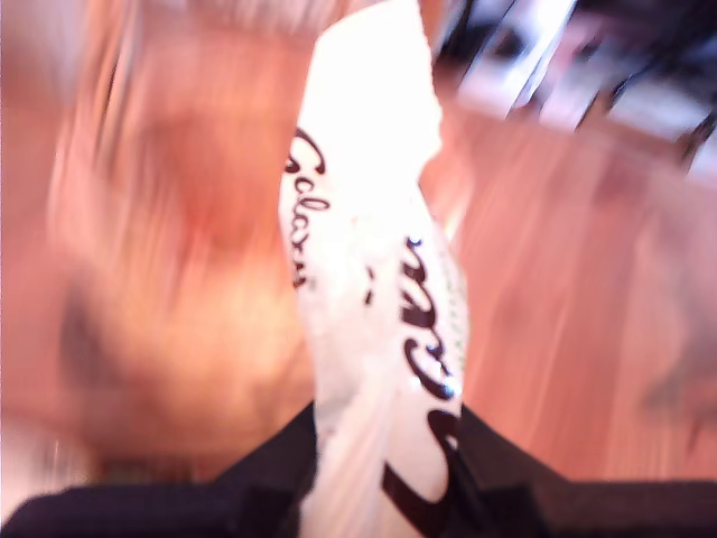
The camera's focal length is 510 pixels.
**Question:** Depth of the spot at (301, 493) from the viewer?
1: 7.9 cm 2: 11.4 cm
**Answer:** 1

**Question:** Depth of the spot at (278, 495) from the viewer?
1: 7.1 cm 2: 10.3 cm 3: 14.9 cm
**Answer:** 1

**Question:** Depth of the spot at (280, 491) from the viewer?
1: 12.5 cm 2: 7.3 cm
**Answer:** 2

